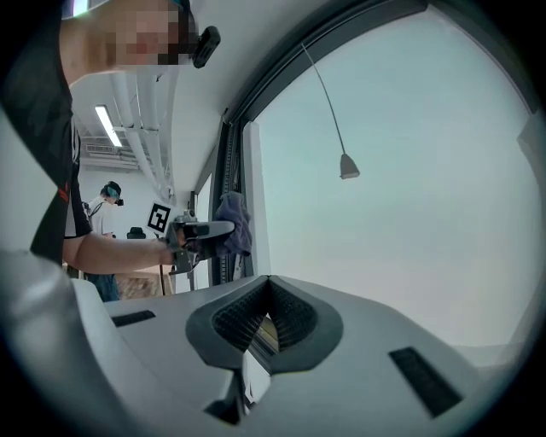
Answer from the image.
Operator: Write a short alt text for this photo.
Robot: Fisheye view of a person holding a cloth beside a window
Operator: For this image, determine the depth of the cloth at (x=238, y=223). (in centimetres)
Robot: 25.5 centimetres
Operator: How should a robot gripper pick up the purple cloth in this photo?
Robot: Pinch a thick fold of the fabric firmly between the jaws so it doesn't slip out.
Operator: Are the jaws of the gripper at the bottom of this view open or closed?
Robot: They look closed or nearly closed, with the tips close together.
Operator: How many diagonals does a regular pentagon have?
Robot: A regular pentagon has five diagonals.
